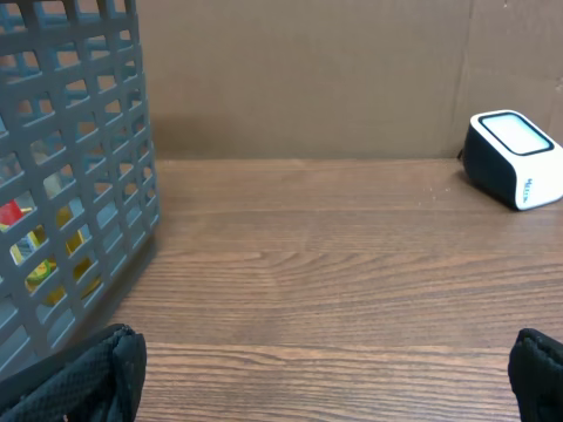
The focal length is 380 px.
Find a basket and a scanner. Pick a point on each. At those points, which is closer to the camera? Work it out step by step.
Basket: at (97, 176), depth ≈ 27.5 cm
Scanner: at (517, 176), depth ≈ 44.2 cm
Compare the depths: 27.5 < 44.2
Answer: basket
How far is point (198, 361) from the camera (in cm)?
29.0
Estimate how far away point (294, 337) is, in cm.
30.9
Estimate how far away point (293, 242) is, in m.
0.424
